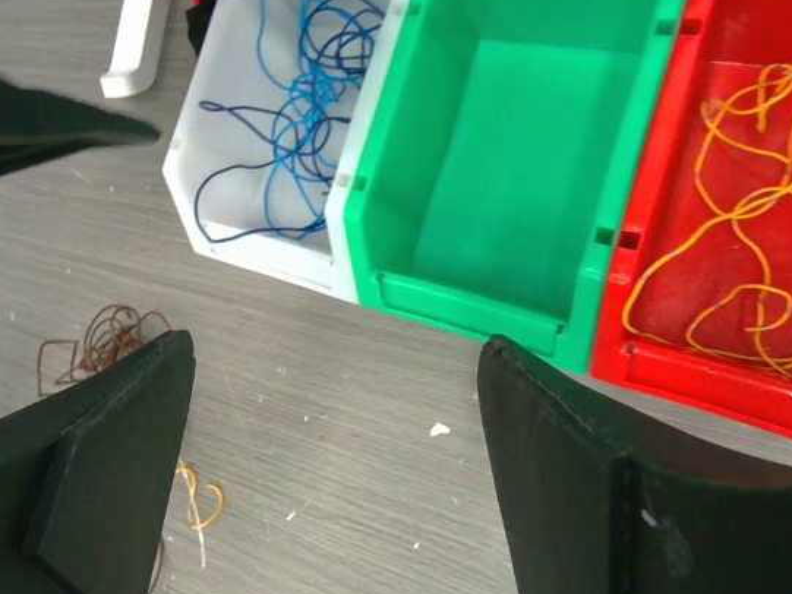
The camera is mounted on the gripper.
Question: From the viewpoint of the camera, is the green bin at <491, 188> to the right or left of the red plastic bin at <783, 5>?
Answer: Left.

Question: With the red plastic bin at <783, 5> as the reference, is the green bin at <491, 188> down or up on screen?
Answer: Down.

